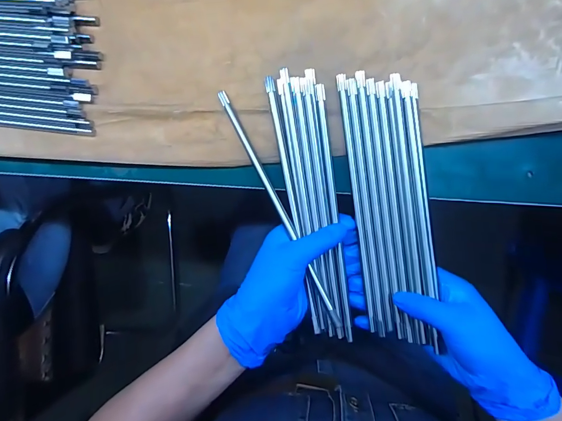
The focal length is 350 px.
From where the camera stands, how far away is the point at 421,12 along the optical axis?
11.81 inches

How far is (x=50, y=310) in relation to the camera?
29.08 inches

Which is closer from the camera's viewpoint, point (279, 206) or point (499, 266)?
point (279, 206)

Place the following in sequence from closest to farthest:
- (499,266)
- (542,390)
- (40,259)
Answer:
1. (542,390)
2. (40,259)
3. (499,266)

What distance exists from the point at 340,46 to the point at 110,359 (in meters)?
1.21

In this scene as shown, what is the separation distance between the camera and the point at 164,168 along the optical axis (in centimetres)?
34.5

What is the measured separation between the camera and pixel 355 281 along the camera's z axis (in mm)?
338

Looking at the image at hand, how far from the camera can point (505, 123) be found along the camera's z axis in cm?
28.8

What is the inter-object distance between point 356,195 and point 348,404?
177 mm

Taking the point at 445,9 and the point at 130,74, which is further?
the point at 130,74

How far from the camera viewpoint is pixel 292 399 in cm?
30.1

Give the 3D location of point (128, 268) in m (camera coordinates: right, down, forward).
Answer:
(-0.509, 0.194, 1.181)

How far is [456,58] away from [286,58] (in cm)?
14.7

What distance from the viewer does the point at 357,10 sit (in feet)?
1.01

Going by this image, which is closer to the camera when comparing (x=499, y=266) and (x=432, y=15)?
(x=432, y=15)

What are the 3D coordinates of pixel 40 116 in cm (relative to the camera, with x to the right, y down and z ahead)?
(-24.0, -9.3, 35.2)

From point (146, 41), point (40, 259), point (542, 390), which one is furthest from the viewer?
point (40, 259)

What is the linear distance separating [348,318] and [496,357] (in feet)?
0.40

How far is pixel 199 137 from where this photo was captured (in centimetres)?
33.9

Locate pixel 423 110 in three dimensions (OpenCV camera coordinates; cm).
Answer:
(12.5, -8.8, 31.2)

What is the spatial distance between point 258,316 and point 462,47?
284mm

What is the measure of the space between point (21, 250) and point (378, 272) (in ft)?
1.86

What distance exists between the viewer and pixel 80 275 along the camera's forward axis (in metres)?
0.74
